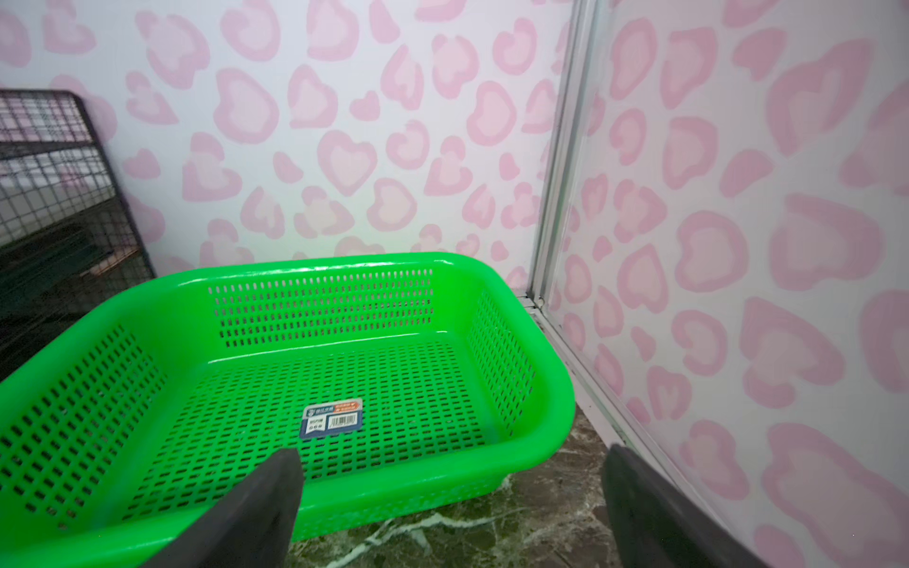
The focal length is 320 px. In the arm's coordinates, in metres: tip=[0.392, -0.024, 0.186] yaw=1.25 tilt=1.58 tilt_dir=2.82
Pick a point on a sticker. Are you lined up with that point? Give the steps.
Sticker: pixel (329, 419)
Spot straight below the gripper: below the image
Gap right in the image ≈ -0.113 m
Gap up in the image ≈ 0.154 m
Image right, in the arm's axes = (cos(yaw), sin(yaw)) = (cos(1.25), sin(1.25)) = (0.315, 0.949)
Image up, in the arm's axes = (-sin(yaw), cos(yaw)) = (-0.949, 0.315)
Move = gap right · image right + gap up · image up = -0.113 · (0.315, 0.949) + 0.154 · (-0.949, 0.315) = (-0.182, -0.059) m
New position = tip + move = (0.392, -0.024) + (-0.182, -0.059) = (0.210, -0.083) m
Length of the move = √((-0.182)² + (-0.059)²) = 0.191 m
Lined up (within 0.02 m)? 0.191 ≥ 0.02, so no
